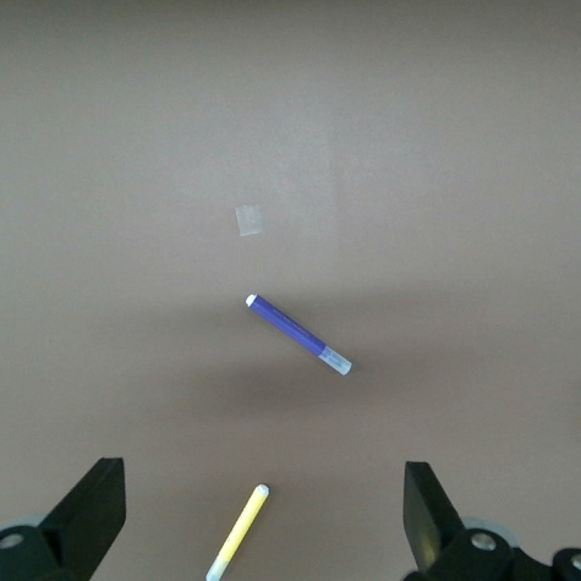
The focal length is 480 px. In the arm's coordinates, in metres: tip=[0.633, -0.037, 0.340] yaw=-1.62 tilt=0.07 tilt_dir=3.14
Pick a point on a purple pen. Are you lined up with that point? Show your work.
Purple pen: pixel (299, 335)
Where the gripper would land: (285, 300)
Gap right in the picture ≈ 0.014 m
Gap up in the picture ≈ -0.038 m
Picture right, in the arm's axes = (cos(yaw), sin(yaw)) = (cos(-1.62), sin(-1.62)) = (-0.049, -0.999)
Picture up, in the arm's axes = (-sin(yaw), cos(yaw)) = (0.999, -0.049)
Move = gap right × picture right + gap up × picture up = 0.014 × (-0.049, -0.999) + (-0.038) × (0.999, -0.049) = (-0.039, -0.012) m
New position = tip + move = (0.633, -0.037) + (-0.039, -0.012) = (0.594, -0.049) m
Length of the move = √((-0.039)² + (-0.012)²) = 0.041 m
Lined up (within 0.02 m)? 0.041 ≥ 0.02, so no
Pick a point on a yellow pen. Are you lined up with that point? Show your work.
Yellow pen: pixel (237, 533)
Where the gripper would land: (285, 300)
Gap right in the picture ≈ -0.061 m
Gap up in the picture ≈ -0.267 m
Picture right, in the arm's axes = (cos(yaw), sin(yaw)) = (cos(-1.62), sin(-1.62)) = (-0.049, -0.999)
Picture up, in the arm's axes = (-sin(yaw), cos(yaw)) = (0.999, -0.049)
Move = gap right × picture right + gap up × picture up = -0.061 × (-0.049, -0.999) + (-0.267) × (0.999, -0.049) = (-0.264, 0.074) m
New position = tip + move = (0.633, -0.037) + (-0.264, 0.074) = (0.369, 0.037) m
Length of the move = √((-0.264)² + 0.074²) = 0.274 m
Lined up (within 0.02 m)? 0.274 ≥ 0.02, so no
